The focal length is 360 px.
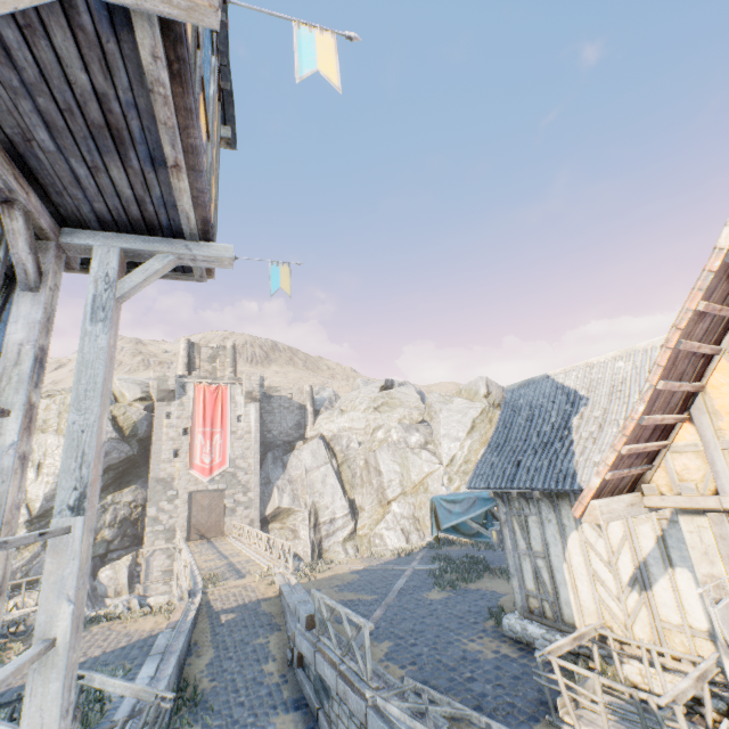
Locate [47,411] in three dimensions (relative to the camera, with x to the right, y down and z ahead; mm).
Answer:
(-26436, 3939, 30375)

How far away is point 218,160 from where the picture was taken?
542cm

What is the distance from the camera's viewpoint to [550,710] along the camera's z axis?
5699 millimetres

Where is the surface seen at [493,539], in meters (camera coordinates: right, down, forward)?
(3.57, 4.83, 10.06)

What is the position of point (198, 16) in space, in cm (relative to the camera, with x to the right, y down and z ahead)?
(-99, -208, 218)

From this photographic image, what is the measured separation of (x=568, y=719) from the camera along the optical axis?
5.61m

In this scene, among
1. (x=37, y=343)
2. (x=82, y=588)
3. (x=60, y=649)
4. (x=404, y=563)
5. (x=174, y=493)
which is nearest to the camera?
(x=60, y=649)

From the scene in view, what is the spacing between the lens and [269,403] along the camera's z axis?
131 ft

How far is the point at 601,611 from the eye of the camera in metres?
7.32

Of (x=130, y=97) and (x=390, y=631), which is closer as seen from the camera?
(x=130, y=97)

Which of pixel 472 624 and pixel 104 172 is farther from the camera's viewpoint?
pixel 472 624

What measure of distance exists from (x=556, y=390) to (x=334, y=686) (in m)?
8.96

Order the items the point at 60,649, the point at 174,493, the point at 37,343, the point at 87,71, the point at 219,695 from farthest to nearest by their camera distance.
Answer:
the point at 174,493, the point at 219,695, the point at 37,343, the point at 60,649, the point at 87,71

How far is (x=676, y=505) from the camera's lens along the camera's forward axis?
4.24 meters

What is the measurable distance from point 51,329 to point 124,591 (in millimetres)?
32897

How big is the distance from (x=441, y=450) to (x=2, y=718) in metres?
28.5

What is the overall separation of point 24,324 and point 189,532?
107ft

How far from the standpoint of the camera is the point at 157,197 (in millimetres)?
3773

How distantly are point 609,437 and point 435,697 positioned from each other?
6077mm

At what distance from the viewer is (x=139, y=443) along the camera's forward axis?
3275 cm

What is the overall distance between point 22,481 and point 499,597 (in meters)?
12.6

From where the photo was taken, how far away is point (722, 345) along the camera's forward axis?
397 centimetres

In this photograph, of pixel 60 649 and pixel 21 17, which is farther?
pixel 60 649
